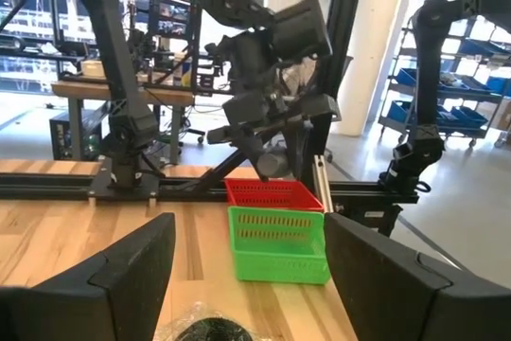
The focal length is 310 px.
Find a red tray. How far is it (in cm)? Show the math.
Location: (253, 193)
Endpoints: (227, 190), (315, 197)
Size in pixels = sqrt((315 - 227)**2 + (197 - 190)**2) = 88 px
Physical size ~ 16.2 cm
Distance = focal length * physical size / size in pixels = 310 * 16.2 / 88 = 57.1 cm
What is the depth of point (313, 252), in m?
0.477
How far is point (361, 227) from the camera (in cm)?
9.2
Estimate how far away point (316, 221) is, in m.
0.486
